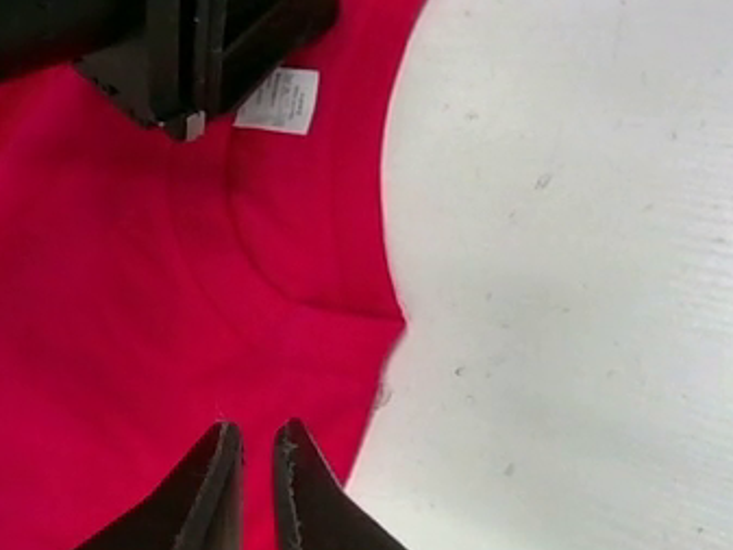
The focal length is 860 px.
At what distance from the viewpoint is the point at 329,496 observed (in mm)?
104

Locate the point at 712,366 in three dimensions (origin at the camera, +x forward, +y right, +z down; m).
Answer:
(0.238, 0.092, 0.025)

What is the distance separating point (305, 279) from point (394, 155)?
0.05m

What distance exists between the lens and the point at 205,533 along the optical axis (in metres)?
0.10

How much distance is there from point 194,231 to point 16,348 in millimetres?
77

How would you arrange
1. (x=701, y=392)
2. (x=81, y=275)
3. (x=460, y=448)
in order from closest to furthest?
(x=701, y=392) → (x=460, y=448) → (x=81, y=275)

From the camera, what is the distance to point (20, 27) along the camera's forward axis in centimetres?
20.6

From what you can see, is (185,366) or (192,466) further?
(185,366)

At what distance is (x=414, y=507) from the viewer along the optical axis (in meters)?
0.26

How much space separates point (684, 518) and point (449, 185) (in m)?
0.12

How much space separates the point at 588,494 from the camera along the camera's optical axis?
9.50 inches

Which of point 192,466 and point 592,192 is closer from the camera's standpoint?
point 192,466

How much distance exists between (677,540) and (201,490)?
6.53 inches

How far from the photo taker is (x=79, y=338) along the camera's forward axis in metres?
0.30

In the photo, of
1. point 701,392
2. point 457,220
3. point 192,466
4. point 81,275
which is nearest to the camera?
point 192,466

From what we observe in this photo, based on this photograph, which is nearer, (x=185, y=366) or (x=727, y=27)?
(x=727, y=27)

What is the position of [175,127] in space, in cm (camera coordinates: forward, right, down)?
(25.2, -5.7, -4.3)

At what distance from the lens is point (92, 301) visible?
11.86 inches

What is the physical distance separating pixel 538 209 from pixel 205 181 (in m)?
0.12

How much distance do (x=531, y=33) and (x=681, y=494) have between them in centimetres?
15.0

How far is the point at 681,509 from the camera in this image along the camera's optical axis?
0.757 ft

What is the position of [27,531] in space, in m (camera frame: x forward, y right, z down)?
(0.290, -0.120, 0.091)

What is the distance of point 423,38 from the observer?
1.000ft
